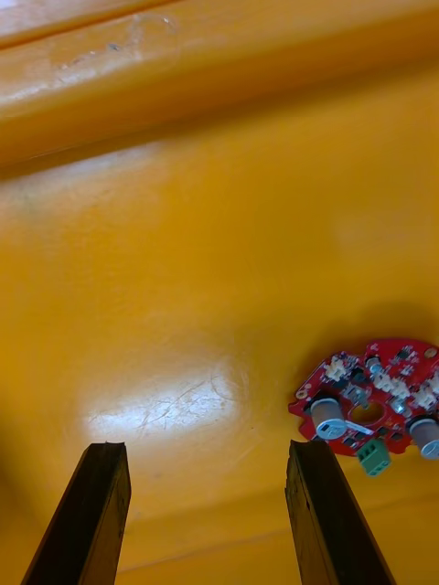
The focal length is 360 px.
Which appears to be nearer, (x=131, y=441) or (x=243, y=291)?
(x=243, y=291)

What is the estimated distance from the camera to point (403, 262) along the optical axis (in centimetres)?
18.0

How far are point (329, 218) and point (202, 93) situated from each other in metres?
0.085

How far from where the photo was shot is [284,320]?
18.7 cm

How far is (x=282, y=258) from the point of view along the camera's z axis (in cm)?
17.5

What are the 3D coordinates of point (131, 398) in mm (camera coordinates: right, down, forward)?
(-44, 63, 197)

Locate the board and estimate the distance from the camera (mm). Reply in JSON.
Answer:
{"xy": [371, 407], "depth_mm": 207}

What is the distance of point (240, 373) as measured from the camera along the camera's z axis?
19.6cm

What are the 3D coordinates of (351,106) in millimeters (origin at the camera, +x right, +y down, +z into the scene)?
(61, -76, 153)

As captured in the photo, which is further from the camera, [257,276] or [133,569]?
[133,569]

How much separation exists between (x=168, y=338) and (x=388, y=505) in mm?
193

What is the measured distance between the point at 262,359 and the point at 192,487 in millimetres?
99

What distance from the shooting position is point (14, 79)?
0.087m

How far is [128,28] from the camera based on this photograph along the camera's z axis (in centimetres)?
8.5

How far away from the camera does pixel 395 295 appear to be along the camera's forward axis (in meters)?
0.186

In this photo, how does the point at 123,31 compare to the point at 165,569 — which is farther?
the point at 165,569

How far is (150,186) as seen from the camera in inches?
6.27

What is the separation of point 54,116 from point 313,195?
11.3 centimetres
